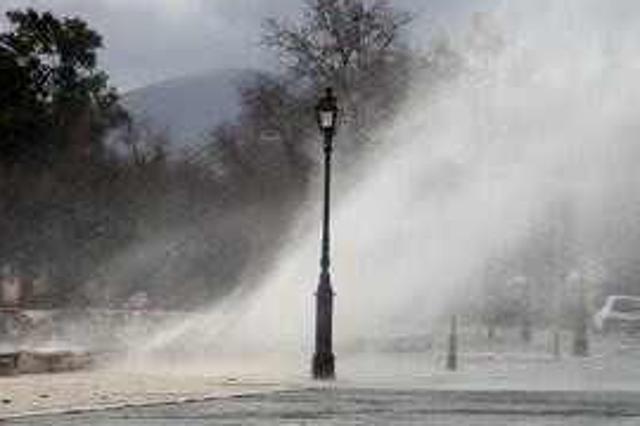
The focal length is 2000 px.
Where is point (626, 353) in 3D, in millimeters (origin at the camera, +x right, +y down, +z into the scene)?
(8441, 3881, 54722)

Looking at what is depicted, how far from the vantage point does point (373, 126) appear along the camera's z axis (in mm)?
79205

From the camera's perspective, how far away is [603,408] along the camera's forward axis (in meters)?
24.9

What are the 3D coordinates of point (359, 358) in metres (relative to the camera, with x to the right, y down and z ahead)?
(0.90, 3.35, 46.08)

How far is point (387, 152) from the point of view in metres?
76.7

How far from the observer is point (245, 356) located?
42876 mm

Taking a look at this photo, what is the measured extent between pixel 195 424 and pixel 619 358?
3035cm

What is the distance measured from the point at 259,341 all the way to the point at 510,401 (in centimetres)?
1703

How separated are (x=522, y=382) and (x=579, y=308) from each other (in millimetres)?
17165

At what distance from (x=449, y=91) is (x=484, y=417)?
57.0 metres

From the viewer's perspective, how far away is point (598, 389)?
30.8 m

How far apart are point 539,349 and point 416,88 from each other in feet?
78.9

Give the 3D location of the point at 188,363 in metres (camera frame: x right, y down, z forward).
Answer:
(-2.65, 3.04, 40.63)

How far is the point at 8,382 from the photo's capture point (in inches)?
1195

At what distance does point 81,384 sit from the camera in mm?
29845

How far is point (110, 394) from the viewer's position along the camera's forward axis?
88.3ft

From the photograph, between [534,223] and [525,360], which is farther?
[534,223]

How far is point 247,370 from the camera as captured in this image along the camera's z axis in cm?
3750

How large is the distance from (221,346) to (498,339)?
2723cm
